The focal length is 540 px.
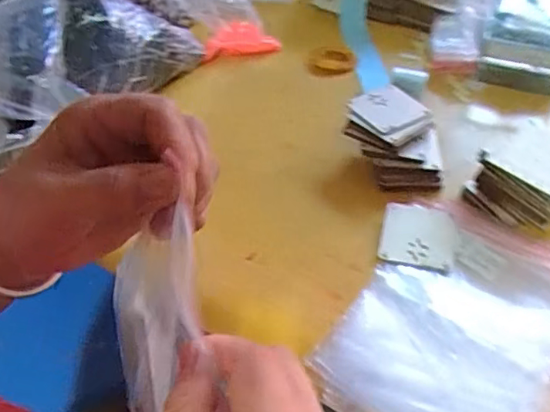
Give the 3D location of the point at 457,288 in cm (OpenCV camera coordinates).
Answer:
(17.1, 7.8, 49.3)

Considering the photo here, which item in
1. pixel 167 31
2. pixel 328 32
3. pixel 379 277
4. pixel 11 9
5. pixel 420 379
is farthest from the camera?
pixel 328 32

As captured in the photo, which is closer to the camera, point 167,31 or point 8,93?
point 8,93

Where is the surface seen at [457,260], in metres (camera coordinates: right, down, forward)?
(0.179, 0.053, 0.516)

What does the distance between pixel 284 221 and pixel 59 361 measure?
1.435 ft

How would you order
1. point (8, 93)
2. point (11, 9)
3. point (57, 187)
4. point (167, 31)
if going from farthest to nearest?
point (167, 31) > point (11, 9) > point (8, 93) > point (57, 187)

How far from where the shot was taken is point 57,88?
564 millimetres

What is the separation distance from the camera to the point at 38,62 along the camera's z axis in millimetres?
558

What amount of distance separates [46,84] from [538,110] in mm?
581

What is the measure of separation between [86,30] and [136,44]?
58 mm

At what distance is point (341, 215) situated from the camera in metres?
0.58

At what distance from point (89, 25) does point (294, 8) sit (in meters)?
0.31

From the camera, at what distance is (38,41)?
572 mm

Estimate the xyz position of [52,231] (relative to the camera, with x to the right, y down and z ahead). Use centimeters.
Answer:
(-11.4, 1.4, 29.3)

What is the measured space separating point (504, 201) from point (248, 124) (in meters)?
0.32

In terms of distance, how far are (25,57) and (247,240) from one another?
27.5cm

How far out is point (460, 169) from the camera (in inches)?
23.58

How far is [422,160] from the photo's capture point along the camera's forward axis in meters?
0.58

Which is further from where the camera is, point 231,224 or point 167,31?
point 167,31

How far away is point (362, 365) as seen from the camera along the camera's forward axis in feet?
1.46

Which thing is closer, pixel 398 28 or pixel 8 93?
pixel 8 93

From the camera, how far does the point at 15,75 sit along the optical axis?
554 millimetres

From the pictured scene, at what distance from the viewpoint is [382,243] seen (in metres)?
0.53
